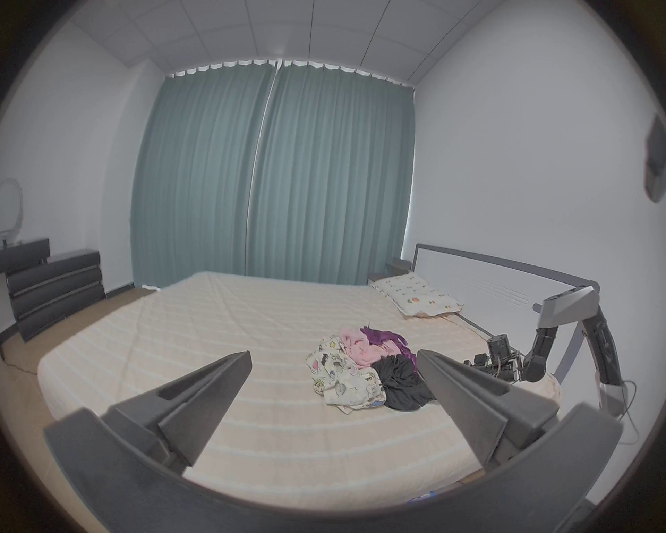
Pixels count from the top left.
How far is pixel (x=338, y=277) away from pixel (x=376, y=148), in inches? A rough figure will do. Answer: 58 inches.
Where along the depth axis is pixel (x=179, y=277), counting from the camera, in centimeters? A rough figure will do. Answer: 169 centimeters.
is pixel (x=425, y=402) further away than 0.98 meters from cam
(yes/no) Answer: No.
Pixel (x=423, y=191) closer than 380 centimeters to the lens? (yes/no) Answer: Yes.
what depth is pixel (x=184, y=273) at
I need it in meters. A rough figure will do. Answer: 1.70 meters.
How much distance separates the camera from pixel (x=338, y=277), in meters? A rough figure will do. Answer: 1.96 meters.
